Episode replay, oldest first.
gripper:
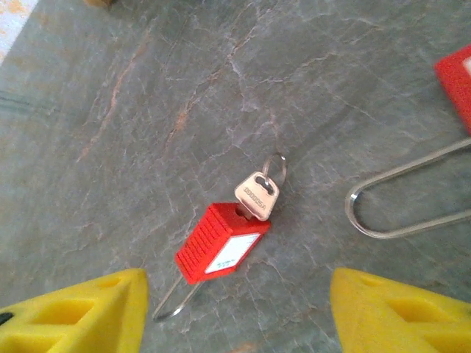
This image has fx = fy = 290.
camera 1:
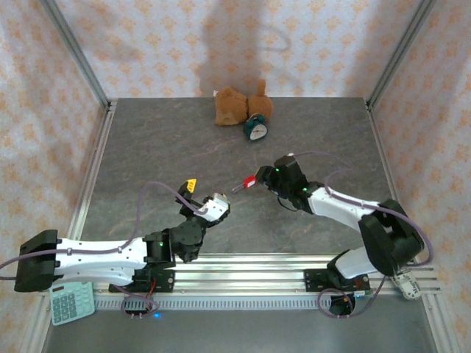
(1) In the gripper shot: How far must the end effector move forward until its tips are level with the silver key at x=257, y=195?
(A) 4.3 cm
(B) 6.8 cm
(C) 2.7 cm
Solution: B
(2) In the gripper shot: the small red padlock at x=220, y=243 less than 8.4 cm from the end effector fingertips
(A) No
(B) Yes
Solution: B
